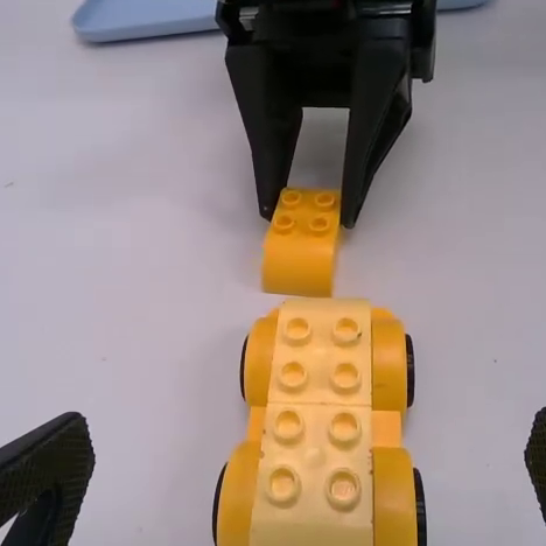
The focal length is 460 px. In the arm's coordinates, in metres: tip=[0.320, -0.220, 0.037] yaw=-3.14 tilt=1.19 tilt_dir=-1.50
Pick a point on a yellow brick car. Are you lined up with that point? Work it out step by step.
Yellow brick car: at (320, 475)
Going straight down, the gripper lands at: (331, 485)
Error right in the picture: about -0.003 m
Error up in the picture: about 0.003 m
Picture right, in the arm's axes = (cos(yaw), sin(yaw)) = (cos(-3.14), sin(-3.14)) = (-1.000, -0.002)
Picture up, in the arm's axes = (-sin(yaw), cos(yaw)) = (0.002, -1.000)
Move = error right * picture right + error up * picture up = -0.003 * (-1.000, -0.002) + 0.003 * (0.002, -1.000) = (0.003, -0.003) m
Target = tip + move = (0.320, -0.220) + (0.003, -0.003) = (0.323, -0.223) m
Length of the move = sqrt(0.003^2 + (-0.003)^2) = 0.004 m
Lined up (within 0.02 m)? 0.004 < 0.02, so yes
